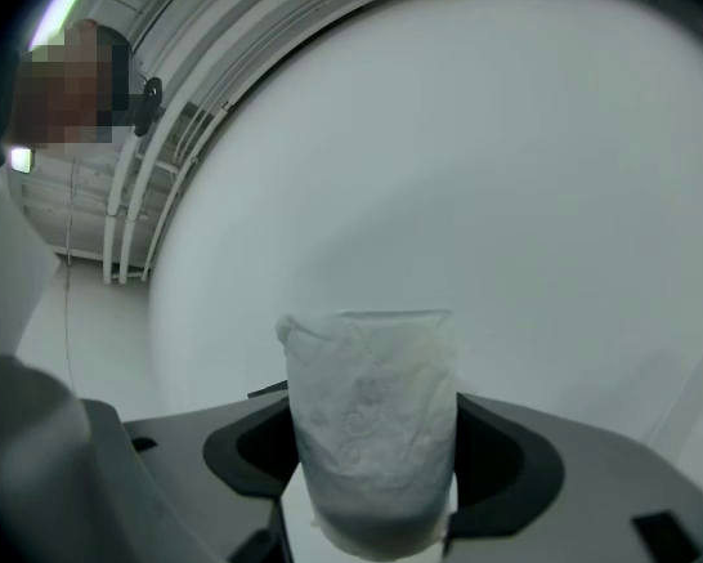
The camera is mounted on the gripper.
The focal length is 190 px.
Seen from the camera, the surface at x=372, y=372 lies at a depth of 7.0 cm.
Comparing the surface at x=377, y=295 and the surface at x=365, y=416, the more distant object is the surface at x=377, y=295.
Of the pair the surface at x=484, y=411 and the surface at x=371, y=214, the one farther out is the surface at x=371, y=214.
The surface at x=383, y=182 sits 28.1 cm from the camera.
